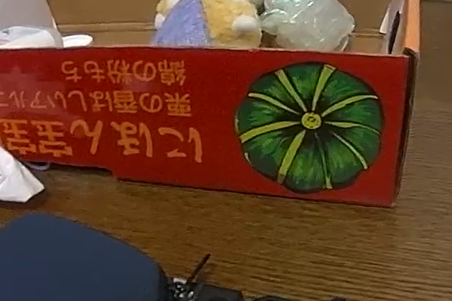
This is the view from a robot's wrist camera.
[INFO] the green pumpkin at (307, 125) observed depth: 21 cm.
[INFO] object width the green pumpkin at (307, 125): 6 cm.
